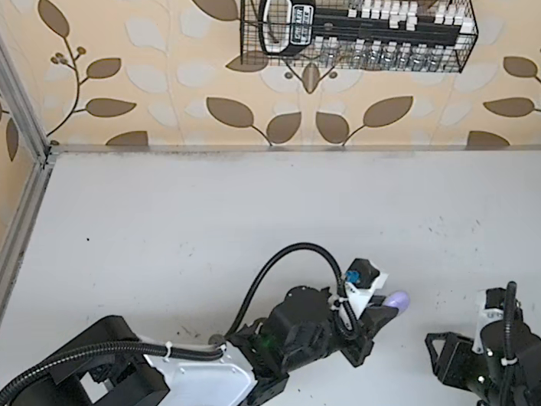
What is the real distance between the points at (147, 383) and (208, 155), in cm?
79.4
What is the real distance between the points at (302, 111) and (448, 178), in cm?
34.8
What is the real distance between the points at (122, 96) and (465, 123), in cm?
72.5
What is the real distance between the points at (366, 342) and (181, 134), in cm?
69.3
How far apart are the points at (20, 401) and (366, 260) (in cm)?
43.2
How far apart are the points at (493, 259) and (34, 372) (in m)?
0.851
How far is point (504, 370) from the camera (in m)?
0.643
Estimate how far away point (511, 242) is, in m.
1.067
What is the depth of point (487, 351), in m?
0.651
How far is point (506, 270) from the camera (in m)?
1.039
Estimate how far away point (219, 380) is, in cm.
58.8
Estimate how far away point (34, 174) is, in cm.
125.4
